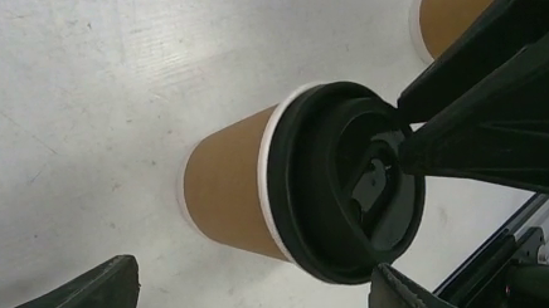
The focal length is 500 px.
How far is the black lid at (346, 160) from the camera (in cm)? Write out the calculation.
Physical size ≈ 8.3 cm
Edge pixels: (346, 83), (346, 283)
Size in the image = 283 - 83 = 200 px
Distance from the camera = focal length × physical size / size in the image = 500 × 8.3 / 200 = 20.8 cm
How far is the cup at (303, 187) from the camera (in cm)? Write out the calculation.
Physical size ≈ 7.8 cm
Edge pixels: (277, 258), (342, 82)
Size in the image = √((342 - 277)² + (258 - 82)²) = 188 px
Distance from the camera = focal length × physical size / size in the image = 500 × 7.8 / 188 = 20.7 cm
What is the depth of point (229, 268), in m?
0.295
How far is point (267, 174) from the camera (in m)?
0.193
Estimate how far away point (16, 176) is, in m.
0.220
